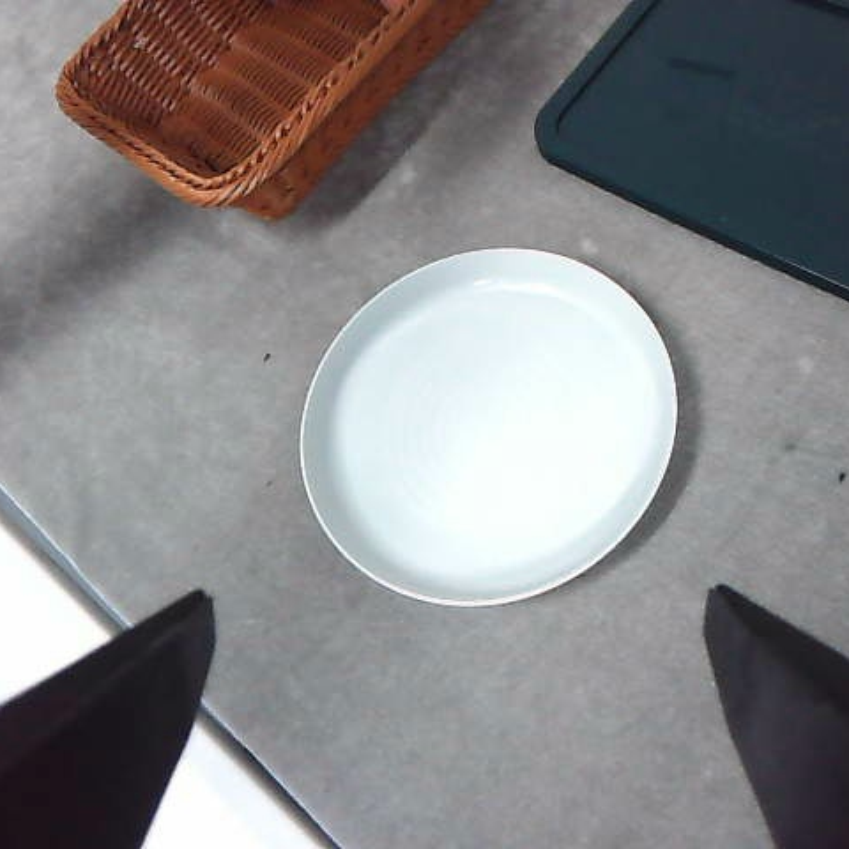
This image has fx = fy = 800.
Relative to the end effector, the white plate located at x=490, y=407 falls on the right.
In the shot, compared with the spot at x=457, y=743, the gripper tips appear higher.
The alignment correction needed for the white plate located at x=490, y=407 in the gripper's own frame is 1.5 centimetres to the right and 6.5 centimetres down.
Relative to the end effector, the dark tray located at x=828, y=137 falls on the right.
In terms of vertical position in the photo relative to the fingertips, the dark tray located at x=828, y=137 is further up.
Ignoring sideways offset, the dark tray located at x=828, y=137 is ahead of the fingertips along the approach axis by 32.6 centimetres.
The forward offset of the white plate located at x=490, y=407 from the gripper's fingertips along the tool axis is 27.0 centimetres.
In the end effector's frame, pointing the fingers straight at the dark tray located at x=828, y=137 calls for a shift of 18.7 centimetres to the right and 6.0 centimetres up.
